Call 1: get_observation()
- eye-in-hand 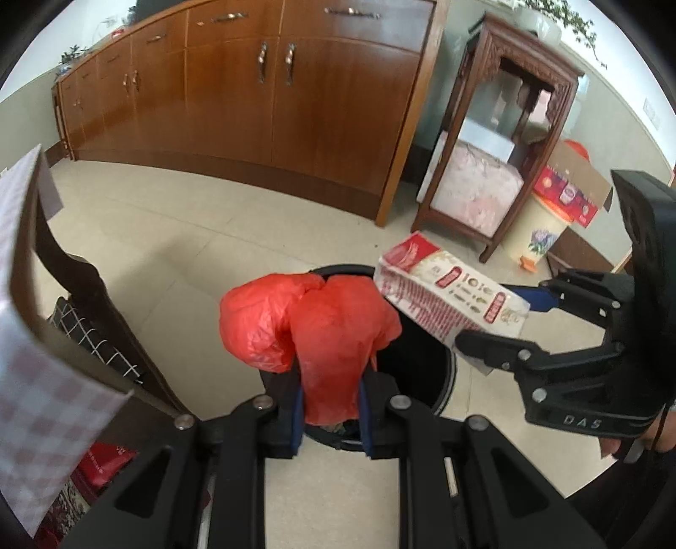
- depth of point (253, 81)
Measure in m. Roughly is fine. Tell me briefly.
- Close to 0.56 m.
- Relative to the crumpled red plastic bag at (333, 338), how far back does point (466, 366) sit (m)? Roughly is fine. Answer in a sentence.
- I'd say 0.45 m.
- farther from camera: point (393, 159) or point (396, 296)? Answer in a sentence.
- Point (393, 159) is further away.
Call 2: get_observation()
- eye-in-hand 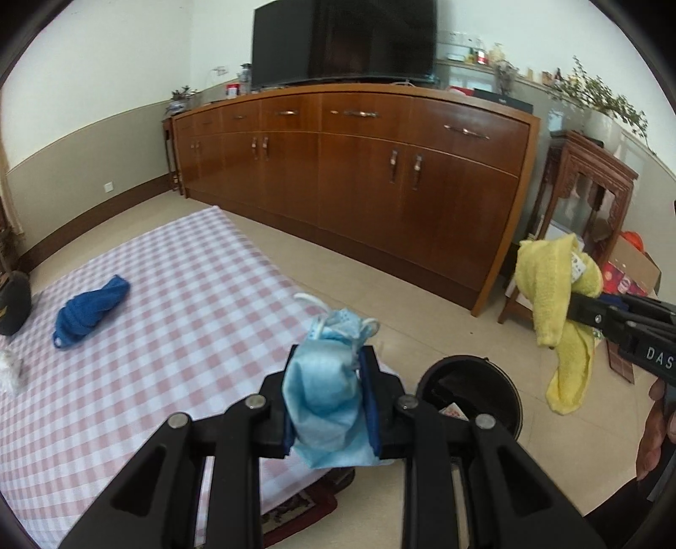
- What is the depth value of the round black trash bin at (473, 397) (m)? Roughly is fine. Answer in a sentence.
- Its depth is about 0.51 m.
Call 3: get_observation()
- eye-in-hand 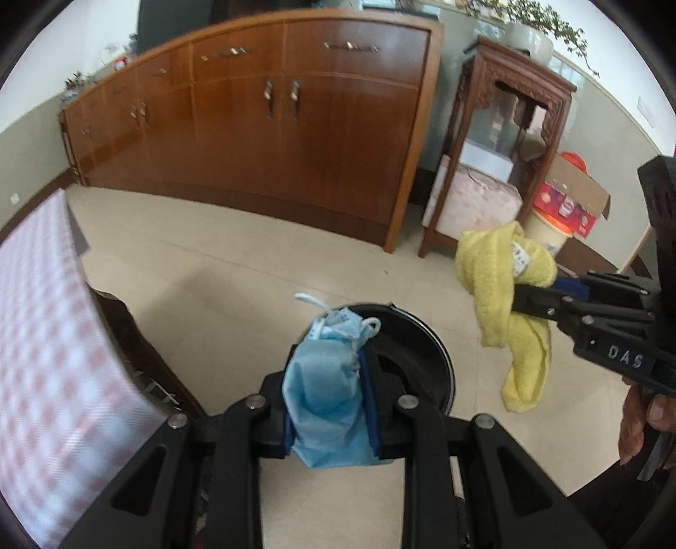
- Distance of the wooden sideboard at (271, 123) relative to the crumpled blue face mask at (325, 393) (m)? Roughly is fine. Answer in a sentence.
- It comes to 0.83 m.
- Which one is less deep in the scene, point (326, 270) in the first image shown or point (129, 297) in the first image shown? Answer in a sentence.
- It's point (326, 270) in the first image shown.
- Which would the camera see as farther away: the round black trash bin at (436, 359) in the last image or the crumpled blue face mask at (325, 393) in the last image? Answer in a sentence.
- The farther one is the round black trash bin.
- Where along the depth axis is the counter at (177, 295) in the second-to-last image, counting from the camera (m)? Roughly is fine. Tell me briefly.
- 0.29 m, roughly.
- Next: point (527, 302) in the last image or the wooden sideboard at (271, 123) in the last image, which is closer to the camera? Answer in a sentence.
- Point (527, 302) in the last image is closer to the camera.
